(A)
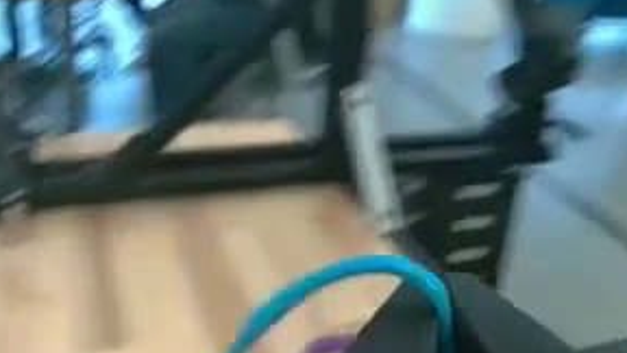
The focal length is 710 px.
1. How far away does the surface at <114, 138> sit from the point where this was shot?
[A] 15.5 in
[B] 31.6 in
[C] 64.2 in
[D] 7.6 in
[B]
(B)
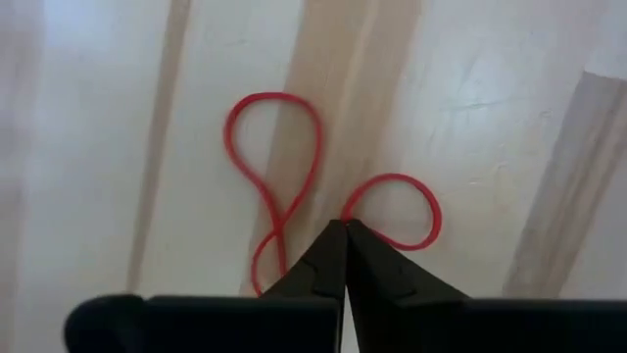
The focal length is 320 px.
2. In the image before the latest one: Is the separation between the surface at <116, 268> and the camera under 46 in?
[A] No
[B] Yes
[B]
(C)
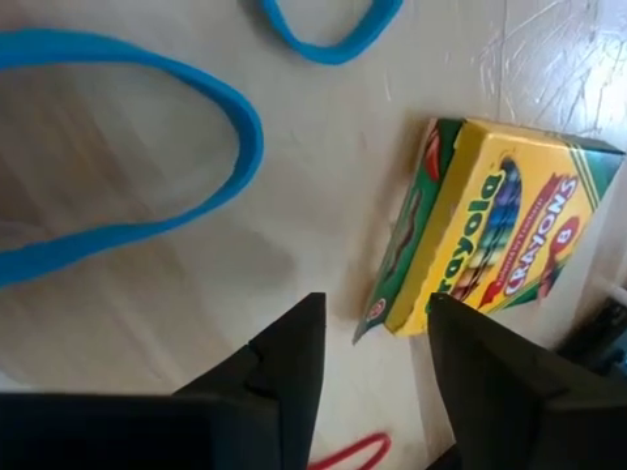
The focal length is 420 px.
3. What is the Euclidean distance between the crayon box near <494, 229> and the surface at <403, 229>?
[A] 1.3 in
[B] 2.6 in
[A]
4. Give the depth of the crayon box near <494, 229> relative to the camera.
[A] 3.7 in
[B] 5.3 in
[B]
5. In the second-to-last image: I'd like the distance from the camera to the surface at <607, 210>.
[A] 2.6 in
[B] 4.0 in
[B]
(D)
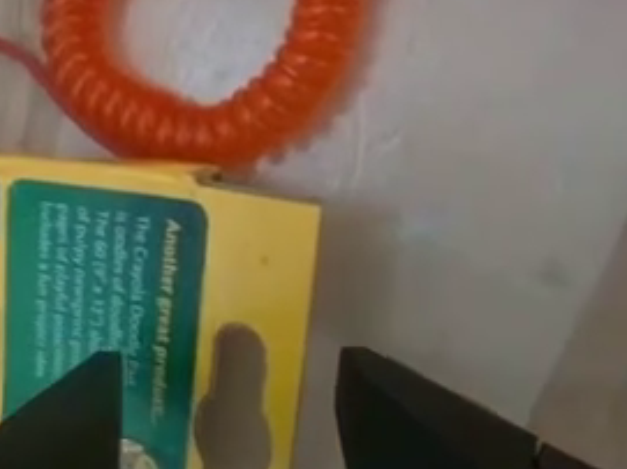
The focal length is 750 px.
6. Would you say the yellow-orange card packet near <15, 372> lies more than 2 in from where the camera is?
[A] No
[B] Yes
[B]
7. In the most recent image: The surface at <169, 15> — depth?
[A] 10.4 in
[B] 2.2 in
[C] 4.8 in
[C]
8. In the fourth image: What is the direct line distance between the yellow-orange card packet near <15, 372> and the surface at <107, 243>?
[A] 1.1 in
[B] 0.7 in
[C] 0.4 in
[A]
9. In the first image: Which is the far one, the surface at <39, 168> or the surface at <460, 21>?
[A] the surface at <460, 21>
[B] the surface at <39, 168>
[A]
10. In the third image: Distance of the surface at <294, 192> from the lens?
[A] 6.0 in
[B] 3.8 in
[B]
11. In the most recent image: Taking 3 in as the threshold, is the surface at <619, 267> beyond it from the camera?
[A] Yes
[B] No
[A]
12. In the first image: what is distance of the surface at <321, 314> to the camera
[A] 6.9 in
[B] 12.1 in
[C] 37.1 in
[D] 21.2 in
[D]
